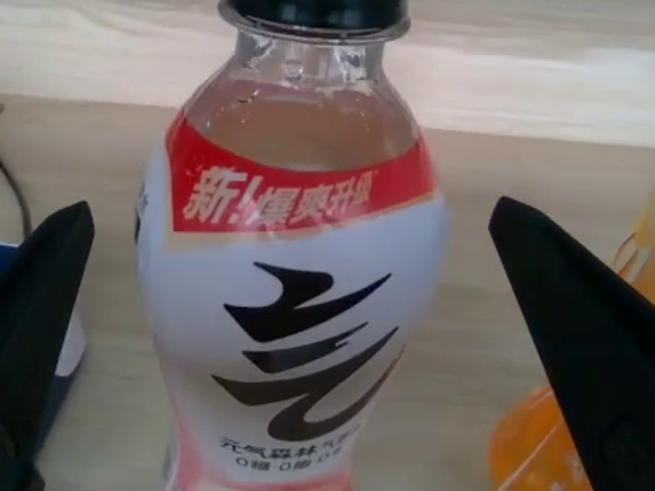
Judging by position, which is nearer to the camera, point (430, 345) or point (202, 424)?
point (202, 424)

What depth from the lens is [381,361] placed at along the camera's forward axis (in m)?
0.104

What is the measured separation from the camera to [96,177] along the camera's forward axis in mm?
377

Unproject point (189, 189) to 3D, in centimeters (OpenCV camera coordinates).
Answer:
(-2.1, -0.8, 7.5)

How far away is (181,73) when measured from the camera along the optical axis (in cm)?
46.2

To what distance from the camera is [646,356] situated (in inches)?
3.47

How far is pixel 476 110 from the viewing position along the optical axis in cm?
49.0

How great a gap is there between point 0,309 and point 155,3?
415mm

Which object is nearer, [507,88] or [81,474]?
[81,474]

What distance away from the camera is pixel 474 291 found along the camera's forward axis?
334 millimetres

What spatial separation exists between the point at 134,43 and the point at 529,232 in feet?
1.407

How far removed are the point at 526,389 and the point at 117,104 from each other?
41.3 cm

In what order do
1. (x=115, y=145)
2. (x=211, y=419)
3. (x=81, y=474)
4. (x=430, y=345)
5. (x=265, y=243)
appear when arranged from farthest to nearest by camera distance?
1. (x=115, y=145)
2. (x=430, y=345)
3. (x=81, y=474)
4. (x=211, y=419)
5. (x=265, y=243)

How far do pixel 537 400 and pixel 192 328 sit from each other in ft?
0.552

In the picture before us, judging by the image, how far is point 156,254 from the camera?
8.1 cm

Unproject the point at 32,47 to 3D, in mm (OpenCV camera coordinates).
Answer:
(-269, -181, 436)

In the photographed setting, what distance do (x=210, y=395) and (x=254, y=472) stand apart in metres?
0.033

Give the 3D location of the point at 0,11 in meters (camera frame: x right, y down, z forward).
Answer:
(-0.285, -0.205, 0.414)

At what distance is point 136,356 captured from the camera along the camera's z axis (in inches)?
10.09

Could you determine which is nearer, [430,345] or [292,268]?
[292,268]

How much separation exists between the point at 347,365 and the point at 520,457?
0.143 metres

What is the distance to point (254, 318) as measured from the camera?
8.4cm

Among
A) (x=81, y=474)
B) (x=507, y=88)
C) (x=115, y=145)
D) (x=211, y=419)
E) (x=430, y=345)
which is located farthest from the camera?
(x=507, y=88)
